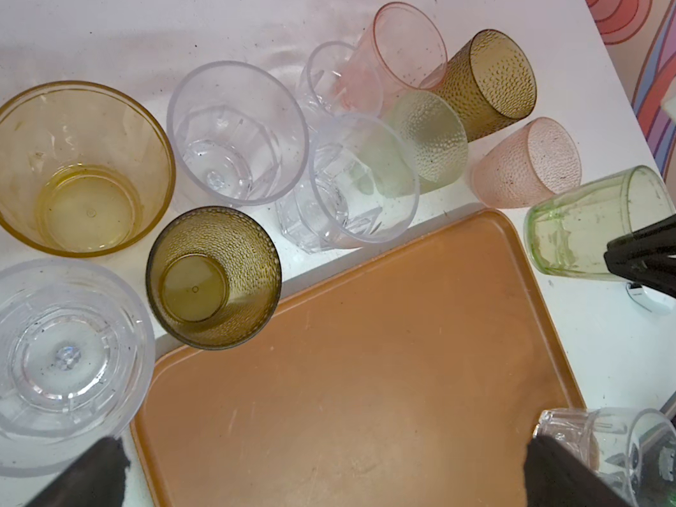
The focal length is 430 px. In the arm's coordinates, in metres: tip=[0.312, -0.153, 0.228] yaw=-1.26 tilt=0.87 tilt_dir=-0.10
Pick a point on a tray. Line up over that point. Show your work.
Tray: at (331, 444)
Where the gripper would land: (176, 402)
Offset right in the picture ≈ 0.113 m
Offset up in the picture ≈ -0.030 m
Picture right, in the arm's axes = (cos(yaw), sin(yaw)) = (cos(-1.26), sin(-1.26)) = (0.306, -0.952)
Picture up, in the arm's axes = (-sin(yaw), cos(yaw)) = (0.952, 0.306)
Move = offset right × picture right + offset up × picture up = 0.113 × (0.306, -0.952) + (-0.030) × (0.952, 0.306) = (0.006, -0.117) m
Goal = tip + move = (0.312, -0.153) + (0.006, -0.117) = (0.318, -0.270) m
Length of the move = √(0.006² + (-0.117)²) = 0.117 m
Lined up before moving (within 0.02 m)? 0.117 ≥ 0.02, so no
